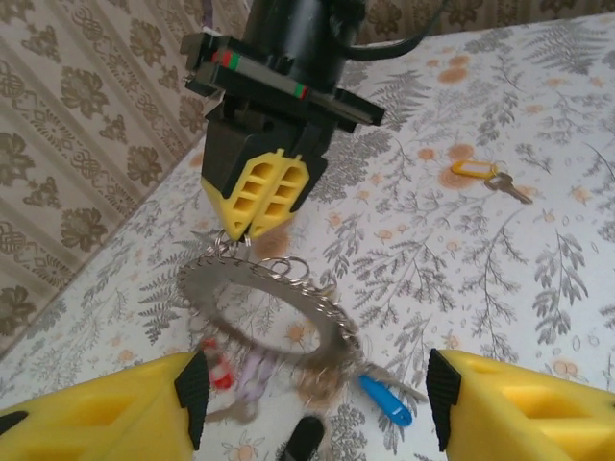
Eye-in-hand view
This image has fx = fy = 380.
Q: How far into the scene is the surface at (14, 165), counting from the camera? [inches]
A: 18.5 in
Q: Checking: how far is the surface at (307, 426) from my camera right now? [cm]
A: 28.0 cm
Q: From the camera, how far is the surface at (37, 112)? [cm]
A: 48.3 cm
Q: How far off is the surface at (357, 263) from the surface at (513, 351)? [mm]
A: 155 mm
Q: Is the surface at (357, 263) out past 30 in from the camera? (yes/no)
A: no
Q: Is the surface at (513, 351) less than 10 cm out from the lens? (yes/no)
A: no
